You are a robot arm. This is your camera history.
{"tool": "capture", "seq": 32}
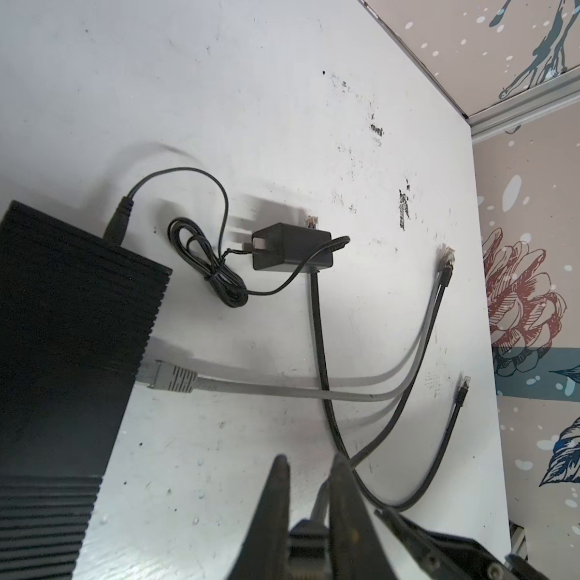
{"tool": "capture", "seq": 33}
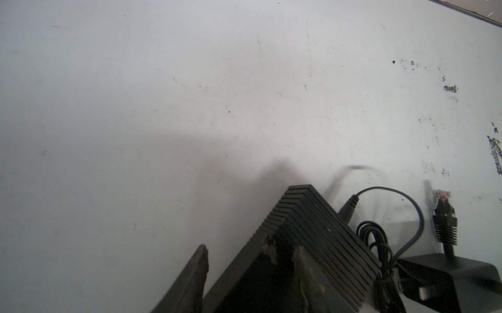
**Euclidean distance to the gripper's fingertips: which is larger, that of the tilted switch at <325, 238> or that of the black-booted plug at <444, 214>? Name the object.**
The black-booted plug

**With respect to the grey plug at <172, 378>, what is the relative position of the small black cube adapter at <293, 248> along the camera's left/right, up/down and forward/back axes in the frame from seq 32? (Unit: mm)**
60 mm to the right, 68 mm up, 47 mm forward

